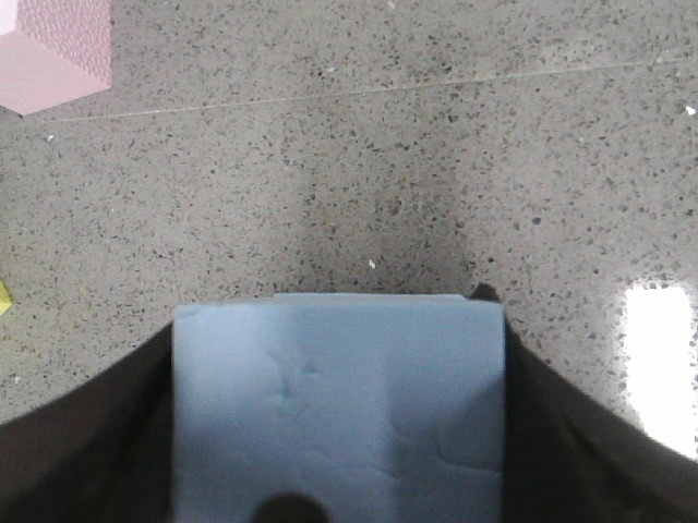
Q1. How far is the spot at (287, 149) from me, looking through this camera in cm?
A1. 25.1

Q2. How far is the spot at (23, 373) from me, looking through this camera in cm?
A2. 27.5

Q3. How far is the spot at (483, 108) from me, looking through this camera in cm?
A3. 22.5

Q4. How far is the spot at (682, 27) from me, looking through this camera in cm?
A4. 20.7

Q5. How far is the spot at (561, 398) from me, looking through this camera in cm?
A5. 8.4

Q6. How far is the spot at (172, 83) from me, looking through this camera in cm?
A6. 28.1

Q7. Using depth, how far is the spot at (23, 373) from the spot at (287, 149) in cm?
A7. 17.7

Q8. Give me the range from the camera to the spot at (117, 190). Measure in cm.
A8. 27.8

